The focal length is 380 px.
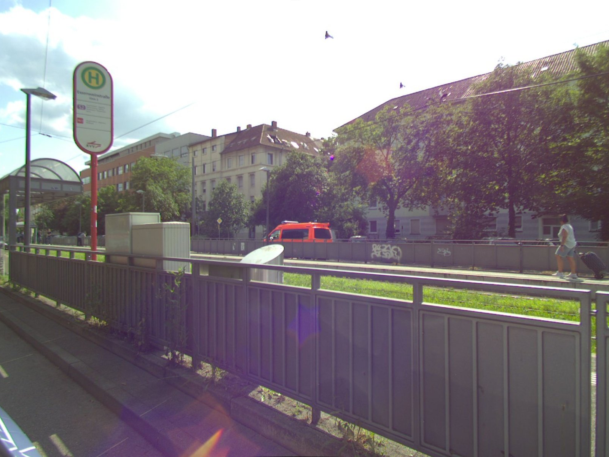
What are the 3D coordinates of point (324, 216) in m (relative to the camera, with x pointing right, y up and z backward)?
(1.72, 1.01, -32.23)

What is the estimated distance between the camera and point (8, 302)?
7486 mm

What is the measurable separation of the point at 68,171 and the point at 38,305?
16.0ft

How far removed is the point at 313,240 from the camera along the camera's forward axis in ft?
65.5

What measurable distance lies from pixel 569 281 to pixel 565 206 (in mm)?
12731

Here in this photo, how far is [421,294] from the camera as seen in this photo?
8950mm

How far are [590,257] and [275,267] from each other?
410 inches

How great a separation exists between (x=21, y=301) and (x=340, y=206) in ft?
84.7

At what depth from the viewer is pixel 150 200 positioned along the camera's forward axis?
150 ft

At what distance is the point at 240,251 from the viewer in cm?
2126

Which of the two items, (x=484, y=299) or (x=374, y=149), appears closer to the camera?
(x=484, y=299)

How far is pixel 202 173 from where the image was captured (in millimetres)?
70081

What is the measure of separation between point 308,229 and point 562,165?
1393 centimetres

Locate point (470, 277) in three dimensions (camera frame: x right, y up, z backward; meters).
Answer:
(4.55, -1.29, -10.49)

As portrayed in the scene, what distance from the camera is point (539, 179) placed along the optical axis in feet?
69.5

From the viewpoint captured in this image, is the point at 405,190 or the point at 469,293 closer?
the point at 469,293

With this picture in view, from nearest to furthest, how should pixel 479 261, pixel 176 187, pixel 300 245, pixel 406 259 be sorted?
1. pixel 479 261
2. pixel 406 259
3. pixel 300 245
4. pixel 176 187

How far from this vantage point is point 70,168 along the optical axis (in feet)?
32.5

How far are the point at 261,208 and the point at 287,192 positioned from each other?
22.5 ft

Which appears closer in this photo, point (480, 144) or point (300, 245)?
point (300, 245)

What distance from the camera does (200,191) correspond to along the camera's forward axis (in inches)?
2756

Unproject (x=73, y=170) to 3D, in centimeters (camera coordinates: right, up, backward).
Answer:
(-612, 149, -995)

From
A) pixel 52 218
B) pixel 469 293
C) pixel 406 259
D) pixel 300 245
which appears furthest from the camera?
pixel 52 218
